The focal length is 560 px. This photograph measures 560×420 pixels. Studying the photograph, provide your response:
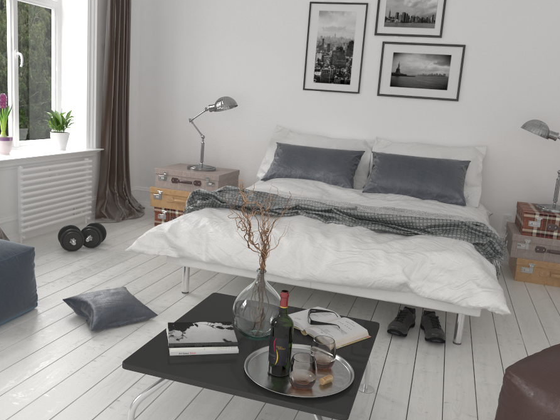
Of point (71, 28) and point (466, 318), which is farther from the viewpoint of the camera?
point (71, 28)

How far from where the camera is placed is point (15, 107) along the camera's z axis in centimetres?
466

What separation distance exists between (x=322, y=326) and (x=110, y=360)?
3.44ft

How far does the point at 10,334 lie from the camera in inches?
111

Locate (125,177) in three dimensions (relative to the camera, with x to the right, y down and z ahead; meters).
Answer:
(-1.58, -0.34, 5.69)

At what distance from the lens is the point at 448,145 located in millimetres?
5035

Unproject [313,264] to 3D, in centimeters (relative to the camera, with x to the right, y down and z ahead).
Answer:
(19, 31, 311)

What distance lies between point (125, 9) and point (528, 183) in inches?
158

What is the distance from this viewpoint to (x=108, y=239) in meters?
4.69

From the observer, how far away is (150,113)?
5.86 metres

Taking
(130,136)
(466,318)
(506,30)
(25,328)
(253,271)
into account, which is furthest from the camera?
(130,136)

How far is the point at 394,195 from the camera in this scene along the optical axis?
454cm

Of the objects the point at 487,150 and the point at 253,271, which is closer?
the point at 253,271

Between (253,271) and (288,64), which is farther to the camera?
(288,64)

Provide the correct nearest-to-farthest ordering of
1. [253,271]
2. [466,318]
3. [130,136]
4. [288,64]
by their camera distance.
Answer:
[253,271]
[466,318]
[288,64]
[130,136]

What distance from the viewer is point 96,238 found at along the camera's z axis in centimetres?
437

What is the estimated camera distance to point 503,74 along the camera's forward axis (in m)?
4.80

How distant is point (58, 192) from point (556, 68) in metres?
4.33

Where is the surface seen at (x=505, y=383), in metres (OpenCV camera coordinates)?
(0.82, 0.63, 2.04)

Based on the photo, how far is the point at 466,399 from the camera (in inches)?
99.4

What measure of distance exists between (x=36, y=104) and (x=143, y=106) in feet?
3.92

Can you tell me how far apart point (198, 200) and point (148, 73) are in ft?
8.48

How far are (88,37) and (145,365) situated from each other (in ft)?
12.8
